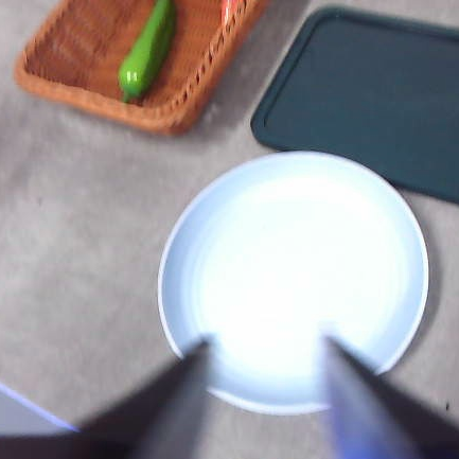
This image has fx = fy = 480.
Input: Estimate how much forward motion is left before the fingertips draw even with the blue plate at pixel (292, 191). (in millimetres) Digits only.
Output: 277
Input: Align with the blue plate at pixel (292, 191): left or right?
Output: right
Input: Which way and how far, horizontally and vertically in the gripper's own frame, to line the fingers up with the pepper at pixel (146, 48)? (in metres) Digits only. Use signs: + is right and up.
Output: [-0.110, 0.088]
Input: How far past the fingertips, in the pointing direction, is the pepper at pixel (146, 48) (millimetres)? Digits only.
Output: 365
